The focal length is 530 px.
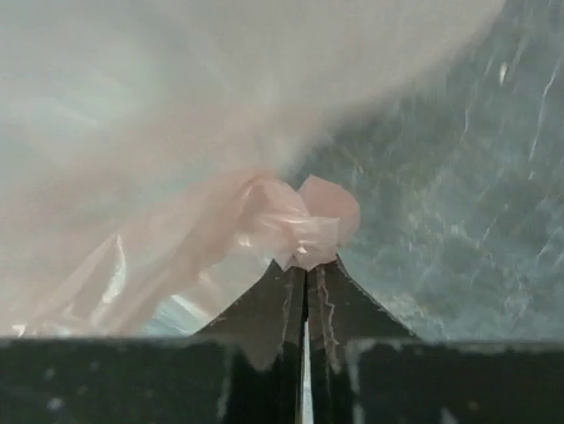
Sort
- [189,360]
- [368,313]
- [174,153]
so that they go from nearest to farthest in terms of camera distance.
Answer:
1. [189,360]
2. [368,313]
3. [174,153]

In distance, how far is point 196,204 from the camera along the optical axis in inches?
9.49

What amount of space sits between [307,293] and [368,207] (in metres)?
0.138

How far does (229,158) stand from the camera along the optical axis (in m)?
0.238

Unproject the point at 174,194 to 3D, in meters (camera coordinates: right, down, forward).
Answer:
(-0.049, -0.008, 0.244)

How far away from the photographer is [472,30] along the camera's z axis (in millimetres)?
212

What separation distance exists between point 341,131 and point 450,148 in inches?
1.87

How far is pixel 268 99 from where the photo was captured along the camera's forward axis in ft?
0.753

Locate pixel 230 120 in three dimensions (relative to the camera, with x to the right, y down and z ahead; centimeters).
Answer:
(-2.2, -4.1, 23.4)

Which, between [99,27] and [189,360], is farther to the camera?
[99,27]

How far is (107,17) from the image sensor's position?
233 mm

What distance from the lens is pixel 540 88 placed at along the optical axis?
0.695ft

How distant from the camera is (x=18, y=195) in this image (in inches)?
10.03

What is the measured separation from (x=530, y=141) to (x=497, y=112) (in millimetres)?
19

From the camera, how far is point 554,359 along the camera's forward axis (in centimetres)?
3.2

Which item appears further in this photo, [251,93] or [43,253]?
[43,253]

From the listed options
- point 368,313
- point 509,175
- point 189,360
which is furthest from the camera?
point 509,175

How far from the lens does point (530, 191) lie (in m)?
0.220

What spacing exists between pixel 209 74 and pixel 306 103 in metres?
0.044

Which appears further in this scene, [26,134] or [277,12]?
[26,134]

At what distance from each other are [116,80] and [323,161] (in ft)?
0.326

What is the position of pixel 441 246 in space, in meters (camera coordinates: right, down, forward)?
(0.070, 0.015, 0.231)

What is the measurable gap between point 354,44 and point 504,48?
6.3cm
